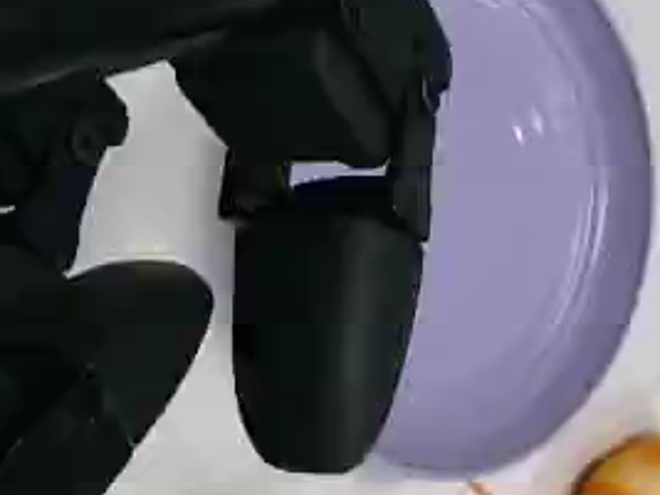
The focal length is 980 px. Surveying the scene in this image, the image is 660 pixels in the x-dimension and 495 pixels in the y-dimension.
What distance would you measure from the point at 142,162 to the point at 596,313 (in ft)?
0.657

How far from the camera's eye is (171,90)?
295 mm

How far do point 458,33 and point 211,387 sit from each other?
0.154 m

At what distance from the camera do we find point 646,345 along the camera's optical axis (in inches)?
17.64

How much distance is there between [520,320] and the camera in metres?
0.384

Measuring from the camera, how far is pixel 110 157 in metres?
0.282

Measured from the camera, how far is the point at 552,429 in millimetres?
373

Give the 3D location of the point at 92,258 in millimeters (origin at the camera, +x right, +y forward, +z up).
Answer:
(-69, 282, -3)

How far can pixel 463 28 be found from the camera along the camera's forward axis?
35.3 centimetres

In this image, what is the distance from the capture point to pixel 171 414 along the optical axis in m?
0.301

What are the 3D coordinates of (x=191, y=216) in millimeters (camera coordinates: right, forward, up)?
(-43, 301, 10)

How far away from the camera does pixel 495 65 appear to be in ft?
1.194

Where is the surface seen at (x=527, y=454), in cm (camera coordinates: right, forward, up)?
(7.3, 36.5, -7.7)

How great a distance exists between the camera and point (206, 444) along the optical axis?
309mm
